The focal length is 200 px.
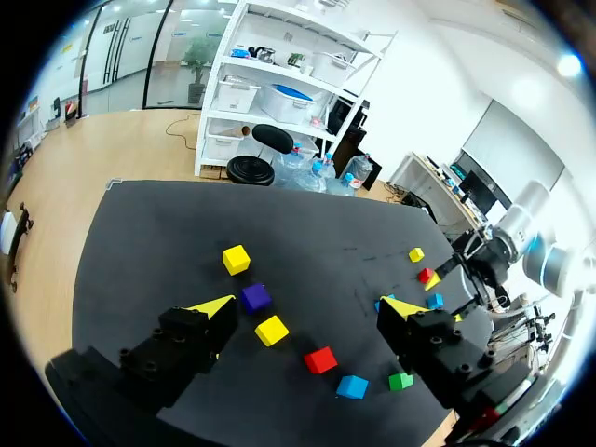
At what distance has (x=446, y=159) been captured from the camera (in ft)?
9.001

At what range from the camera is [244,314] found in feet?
0.811

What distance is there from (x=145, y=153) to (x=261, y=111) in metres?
1.268

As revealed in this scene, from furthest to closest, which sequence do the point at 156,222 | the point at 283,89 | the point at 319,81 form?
the point at 283,89 → the point at 319,81 → the point at 156,222

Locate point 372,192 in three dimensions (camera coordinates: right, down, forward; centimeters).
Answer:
(86.9, -47.2, 250.3)

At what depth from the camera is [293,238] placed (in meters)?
0.383

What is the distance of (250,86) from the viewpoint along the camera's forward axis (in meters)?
1.039

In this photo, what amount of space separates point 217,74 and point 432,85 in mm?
2630

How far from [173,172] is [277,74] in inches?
49.19

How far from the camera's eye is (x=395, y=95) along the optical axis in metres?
1.871

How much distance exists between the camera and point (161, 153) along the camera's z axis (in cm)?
145.9

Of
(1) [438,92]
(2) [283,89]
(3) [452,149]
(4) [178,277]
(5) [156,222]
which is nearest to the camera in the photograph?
(4) [178,277]

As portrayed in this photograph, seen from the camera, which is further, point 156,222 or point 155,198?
point 155,198

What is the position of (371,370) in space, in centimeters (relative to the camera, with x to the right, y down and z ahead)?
(10.6, 23.7, 25.0)

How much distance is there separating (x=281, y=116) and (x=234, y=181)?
621mm

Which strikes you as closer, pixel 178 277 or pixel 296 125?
pixel 178 277

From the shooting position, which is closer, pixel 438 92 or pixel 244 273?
pixel 244 273

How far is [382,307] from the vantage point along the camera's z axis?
3.85 inches

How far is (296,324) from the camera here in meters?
0.268

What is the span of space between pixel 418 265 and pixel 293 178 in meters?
1.018

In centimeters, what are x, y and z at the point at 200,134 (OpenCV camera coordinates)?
(-79.9, -69.8, 119.5)

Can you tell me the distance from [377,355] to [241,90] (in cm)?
150.3

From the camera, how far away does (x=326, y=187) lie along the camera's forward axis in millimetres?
1408
